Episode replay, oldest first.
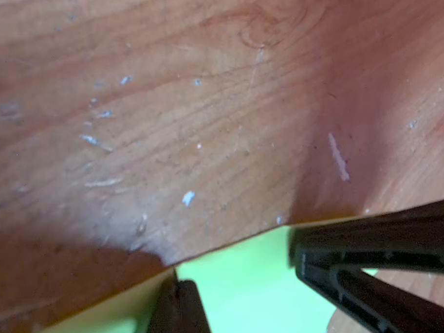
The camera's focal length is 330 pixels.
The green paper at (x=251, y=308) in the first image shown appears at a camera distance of 0.130 m.
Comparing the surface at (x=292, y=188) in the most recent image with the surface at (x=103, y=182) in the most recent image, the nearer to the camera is the surface at (x=103, y=182) in the most recent image.
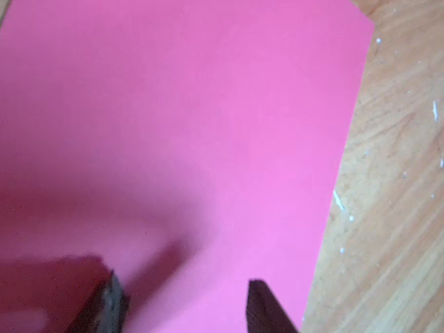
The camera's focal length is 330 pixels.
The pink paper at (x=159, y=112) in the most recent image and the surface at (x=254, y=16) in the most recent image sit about 0.051 m from each other.
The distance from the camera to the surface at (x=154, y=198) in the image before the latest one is 0.095 m.
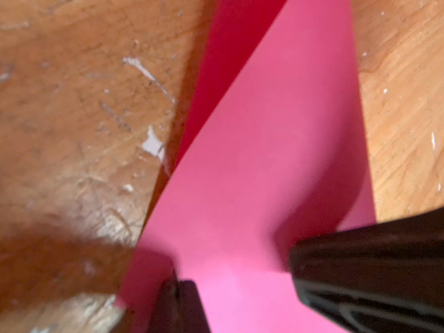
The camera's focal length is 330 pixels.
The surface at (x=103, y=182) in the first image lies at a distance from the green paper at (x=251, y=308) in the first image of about 0.076 m.
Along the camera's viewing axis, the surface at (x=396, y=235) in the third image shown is 0.094 m out.
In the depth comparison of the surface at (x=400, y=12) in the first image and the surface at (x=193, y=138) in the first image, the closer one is the surface at (x=193, y=138) in the first image.
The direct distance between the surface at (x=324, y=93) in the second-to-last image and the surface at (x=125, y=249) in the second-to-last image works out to 0.104 m.
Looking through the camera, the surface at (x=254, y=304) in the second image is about 0.094 m away.
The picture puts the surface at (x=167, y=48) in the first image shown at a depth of 0.093 m.
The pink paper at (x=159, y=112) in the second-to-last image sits 0.098 m from the camera.
